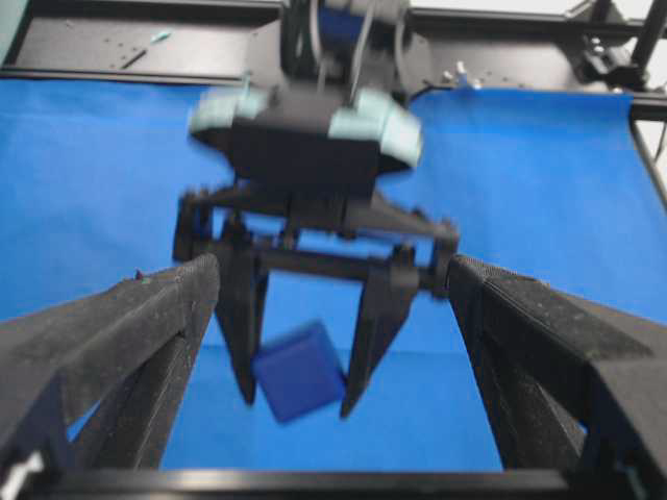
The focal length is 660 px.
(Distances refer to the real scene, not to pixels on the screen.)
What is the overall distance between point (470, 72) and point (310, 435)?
473mm

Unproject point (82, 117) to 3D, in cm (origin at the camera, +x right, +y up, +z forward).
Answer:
(-23.9, 12.8, 66.0)

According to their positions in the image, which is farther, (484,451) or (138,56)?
(138,56)

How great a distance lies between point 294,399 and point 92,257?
0.309m

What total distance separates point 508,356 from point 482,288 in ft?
0.050

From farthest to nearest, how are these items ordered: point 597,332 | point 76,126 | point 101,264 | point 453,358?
point 76,126, point 101,264, point 453,358, point 597,332

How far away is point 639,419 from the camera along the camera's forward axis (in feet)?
0.281

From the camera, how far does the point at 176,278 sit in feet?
0.458

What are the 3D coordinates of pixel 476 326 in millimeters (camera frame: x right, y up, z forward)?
(34, -18, 145)

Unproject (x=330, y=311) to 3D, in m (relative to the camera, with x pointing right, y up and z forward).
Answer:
(0.007, -0.051, 0.514)

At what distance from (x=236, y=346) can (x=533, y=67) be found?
1.931 feet

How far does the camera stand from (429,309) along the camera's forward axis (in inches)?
20.43

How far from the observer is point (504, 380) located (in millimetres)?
135

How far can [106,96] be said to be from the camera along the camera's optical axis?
677 millimetres

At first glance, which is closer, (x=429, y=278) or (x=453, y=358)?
(x=429, y=278)

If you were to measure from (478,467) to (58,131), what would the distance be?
1.602ft

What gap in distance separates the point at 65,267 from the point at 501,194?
385 millimetres

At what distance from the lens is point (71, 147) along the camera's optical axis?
63.0 cm

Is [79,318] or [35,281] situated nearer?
[79,318]

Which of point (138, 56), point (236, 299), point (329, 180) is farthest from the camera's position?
point (138, 56)

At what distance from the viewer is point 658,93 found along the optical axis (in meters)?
0.734

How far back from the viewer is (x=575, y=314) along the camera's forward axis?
0.113 m

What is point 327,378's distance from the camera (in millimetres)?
293
